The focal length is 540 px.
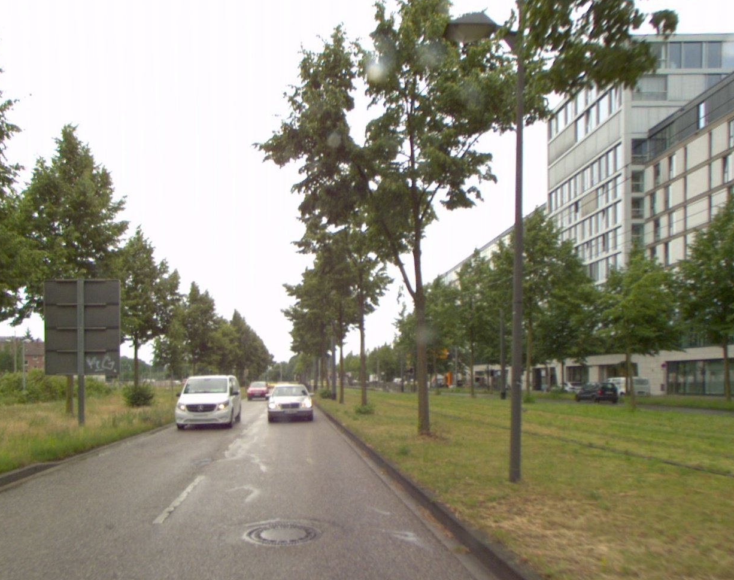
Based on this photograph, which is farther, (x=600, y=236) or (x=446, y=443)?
(x=600, y=236)

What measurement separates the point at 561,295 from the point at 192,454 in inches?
999

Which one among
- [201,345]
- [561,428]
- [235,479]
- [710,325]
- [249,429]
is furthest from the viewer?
[201,345]

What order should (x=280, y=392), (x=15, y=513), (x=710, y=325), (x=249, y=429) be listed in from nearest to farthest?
(x=15, y=513), (x=249, y=429), (x=280, y=392), (x=710, y=325)

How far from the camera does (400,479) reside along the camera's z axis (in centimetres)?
766

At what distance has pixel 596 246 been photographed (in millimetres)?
72490

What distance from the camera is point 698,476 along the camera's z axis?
8.53m

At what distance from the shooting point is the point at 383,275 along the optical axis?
1308 inches

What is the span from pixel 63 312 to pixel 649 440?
645 inches

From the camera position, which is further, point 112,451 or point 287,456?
point 112,451

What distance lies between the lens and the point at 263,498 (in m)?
7.24

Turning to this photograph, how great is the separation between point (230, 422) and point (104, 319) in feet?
17.2

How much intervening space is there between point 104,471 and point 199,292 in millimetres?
43176

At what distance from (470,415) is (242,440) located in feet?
31.4

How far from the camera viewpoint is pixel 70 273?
19.0 metres

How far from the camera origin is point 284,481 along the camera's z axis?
843 cm

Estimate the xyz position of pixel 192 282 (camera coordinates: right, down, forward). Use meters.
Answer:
(-17.09, -0.69, 51.23)

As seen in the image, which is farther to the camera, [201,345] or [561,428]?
[201,345]

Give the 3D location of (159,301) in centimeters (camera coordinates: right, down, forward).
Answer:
(-1177, 63, 2944)

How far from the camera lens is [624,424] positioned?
57.2 feet

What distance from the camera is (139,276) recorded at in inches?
1180

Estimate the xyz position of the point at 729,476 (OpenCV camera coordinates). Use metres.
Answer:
(5.24, 2.80, 8.50)

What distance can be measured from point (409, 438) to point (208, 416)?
7781 millimetres
